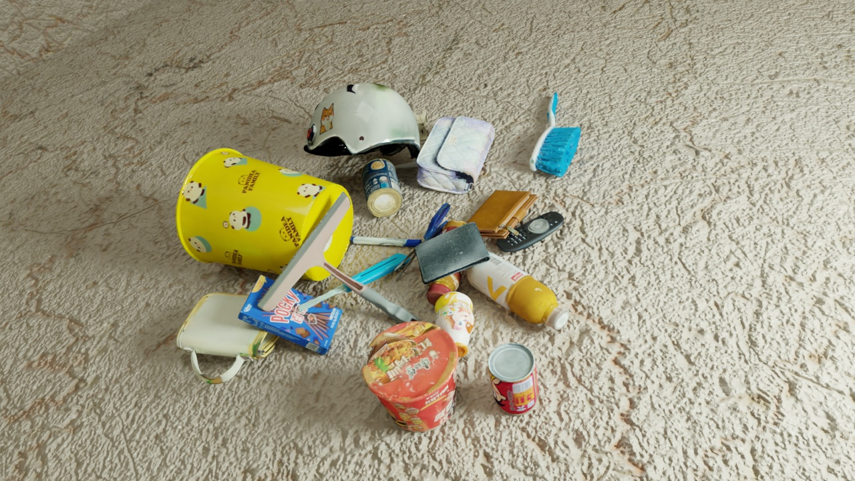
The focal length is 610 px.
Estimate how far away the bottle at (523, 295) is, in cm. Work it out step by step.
Edges: (472, 266), (566, 323)
Real span ≈ 18.1 cm
Span in pixels = √((566 − 472)² + (323 − 266)²) = 110 px
Distance from the camera = focal length × real span ÷ span in pixels = 610 × 18.1 ÷ 110 = 100.4 cm
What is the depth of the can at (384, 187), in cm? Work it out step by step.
Edges: (375, 158), (388, 216)
Real span ≈ 12.3 cm
Span in pixels = √((388 − 375)² + (216 − 158)²) = 59 px
Distance from the camera = focal length × real span ÷ span in pixels = 610 × 12.3 ÷ 59 = 127.2 cm
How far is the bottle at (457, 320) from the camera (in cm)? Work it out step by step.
Edges: (457, 291), (459, 357)
Real span ≈ 10.6 cm
Span in pixels = √((459 − 457)² + (357 − 291)²) = 66 px
Distance from the camera = focal length × real span ÷ span in pixels = 610 × 10.6 ÷ 66 = 98.0 cm
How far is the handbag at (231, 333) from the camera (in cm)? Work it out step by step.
Edges: (176, 341), (247, 295)
Real span ≈ 14.4 cm
Span in pixels = √((247 − 176)² + (341 − 295)²) = 85 px
Distance from the camera = focal length × real span ÷ span in pixels = 610 × 14.4 ÷ 85 = 103.3 cm
